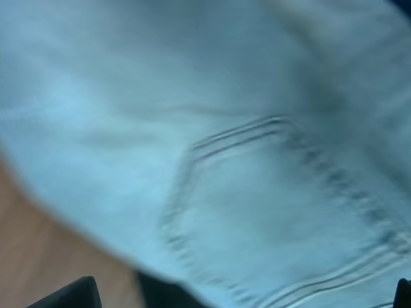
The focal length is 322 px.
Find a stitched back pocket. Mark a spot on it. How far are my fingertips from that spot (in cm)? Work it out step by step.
Where the fingertips would meet: pixel (253, 294), depth ≈ 9.5 cm
Stitched back pocket: pixel (286, 212), depth ≈ 20.8 cm
Ahead = object depth - fingertip depth = 20.8 - 9.5 = 11.3 cm
Right of the fingertips ≈ 2.2 cm
Down from the fingertips ≈ -1.1 cm
Total distance = sqrt(ahead^2 + right^2 + down^2) = sqrt(11.3^2 + 2.2^2 + (-1.1)^2) = 11.6 cm
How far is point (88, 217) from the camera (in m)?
0.23
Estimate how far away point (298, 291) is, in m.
0.22
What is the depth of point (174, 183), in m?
0.22
